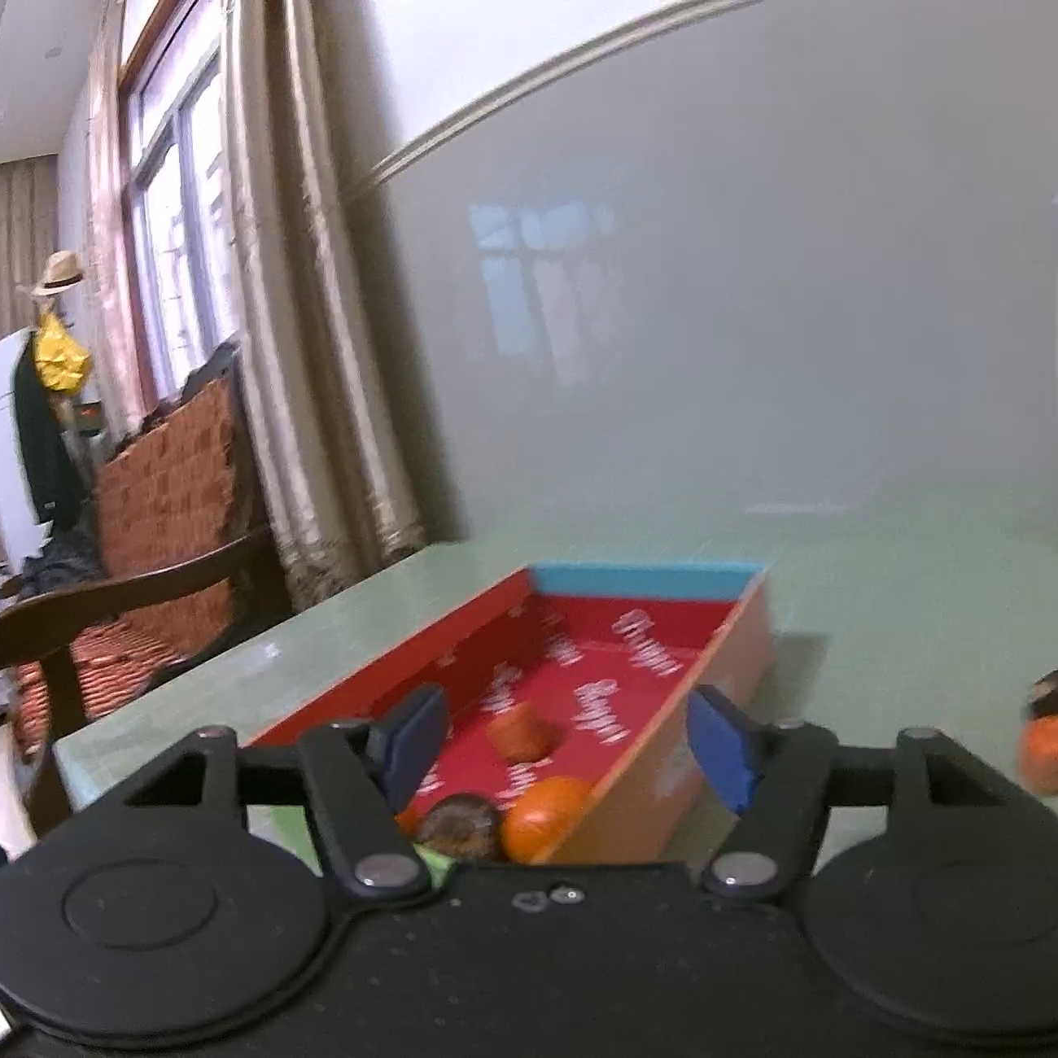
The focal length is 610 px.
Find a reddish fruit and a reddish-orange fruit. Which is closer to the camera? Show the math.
Reddish fruit: at (1055, 752), depth ≈ 16.4 cm
Reddish-orange fruit: at (520, 728), depth ≈ 28.9 cm
Depths: 16.4 < 28.9
Closer to the camera: reddish fruit
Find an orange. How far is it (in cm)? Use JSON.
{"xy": [544, 814], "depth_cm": 19.6}
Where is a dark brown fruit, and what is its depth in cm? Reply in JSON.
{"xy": [461, 826], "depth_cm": 21.1}
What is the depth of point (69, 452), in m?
1.745
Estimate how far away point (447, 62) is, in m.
0.583
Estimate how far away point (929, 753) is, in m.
0.077
